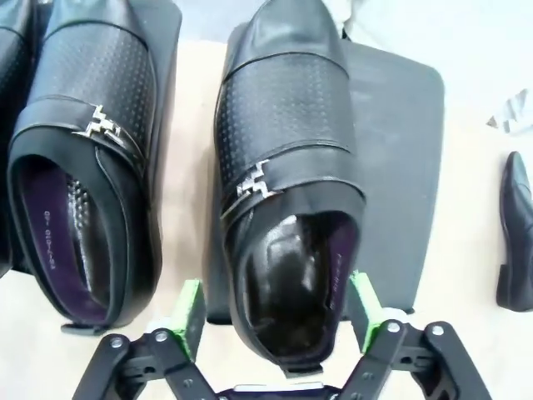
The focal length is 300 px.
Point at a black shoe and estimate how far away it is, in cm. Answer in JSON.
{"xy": [515, 283], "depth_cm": 34.8}
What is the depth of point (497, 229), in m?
0.390
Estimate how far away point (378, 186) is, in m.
0.253
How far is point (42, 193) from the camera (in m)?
0.160
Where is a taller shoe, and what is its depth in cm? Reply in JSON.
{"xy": [293, 200], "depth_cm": 14.4}
